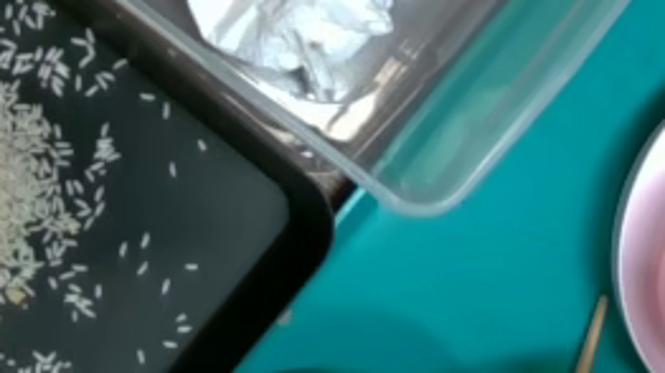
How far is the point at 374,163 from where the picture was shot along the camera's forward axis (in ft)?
1.19

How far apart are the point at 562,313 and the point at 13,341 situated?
25.5 centimetres

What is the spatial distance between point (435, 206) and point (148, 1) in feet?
0.50

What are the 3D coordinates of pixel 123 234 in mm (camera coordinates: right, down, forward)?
(-92, 21, 351)

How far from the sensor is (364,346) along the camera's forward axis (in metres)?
0.39

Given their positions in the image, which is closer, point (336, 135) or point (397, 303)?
point (336, 135)

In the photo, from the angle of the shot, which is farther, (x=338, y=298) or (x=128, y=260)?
(x=338, y=298)

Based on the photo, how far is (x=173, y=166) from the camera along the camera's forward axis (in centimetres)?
35.3

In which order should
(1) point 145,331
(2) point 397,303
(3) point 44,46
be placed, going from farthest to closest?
(2) point 397,303, (1) point 145,331, (3) point 44,46

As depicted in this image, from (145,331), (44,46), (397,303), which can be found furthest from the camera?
(397,303)

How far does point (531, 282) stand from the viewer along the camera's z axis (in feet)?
1.32

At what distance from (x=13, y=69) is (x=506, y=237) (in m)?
0.23

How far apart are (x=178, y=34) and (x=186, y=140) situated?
0.05 m

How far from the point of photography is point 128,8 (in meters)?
0.34

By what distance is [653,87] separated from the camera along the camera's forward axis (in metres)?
0.41

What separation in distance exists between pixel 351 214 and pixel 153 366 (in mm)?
112

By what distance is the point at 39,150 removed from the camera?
33.7 centimetres

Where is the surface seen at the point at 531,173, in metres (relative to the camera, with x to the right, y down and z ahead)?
(0.091, -0.006, 0.396)

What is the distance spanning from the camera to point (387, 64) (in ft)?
1.20

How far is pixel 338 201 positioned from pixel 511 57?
9.6 cm

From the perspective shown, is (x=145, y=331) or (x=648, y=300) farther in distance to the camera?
(x=648, y=300)

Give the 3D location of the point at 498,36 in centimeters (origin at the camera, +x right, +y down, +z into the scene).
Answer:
(6.9, -6.3, 35.8)

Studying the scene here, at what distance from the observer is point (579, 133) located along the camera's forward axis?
39.9cm
